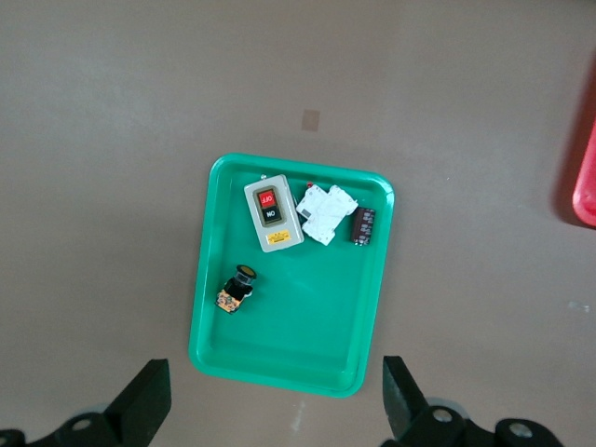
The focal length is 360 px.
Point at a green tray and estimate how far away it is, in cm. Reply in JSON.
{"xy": [299, 335], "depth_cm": 55.0}
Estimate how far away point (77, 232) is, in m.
0.562
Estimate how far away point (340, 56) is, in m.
0.508
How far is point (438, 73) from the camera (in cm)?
50.1
